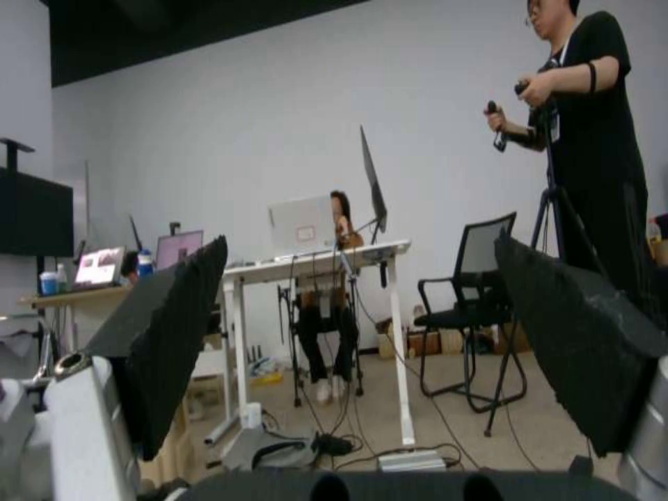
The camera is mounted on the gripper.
Of the spot at pixel (107, 83) and the spot at pixel (373, 67), the one sitting further away is the spot at pixel (107, 83).
Relative to the camera, the spot at pixel (215, 114) sits at a depth of 433 cm.
From the viewpoint of this photo, the spot at pixel (471, 136) is 375 cm away.
The spot at pixel (153, 222) has a depth from the camera of 443 cm.
Relative to the camera, the spot at pixel (335, 33) sits at a depth of 407 cm.
The distance from the spot at pixel (153, 222) to the spot at pixel (215, 114) is 134 cm.
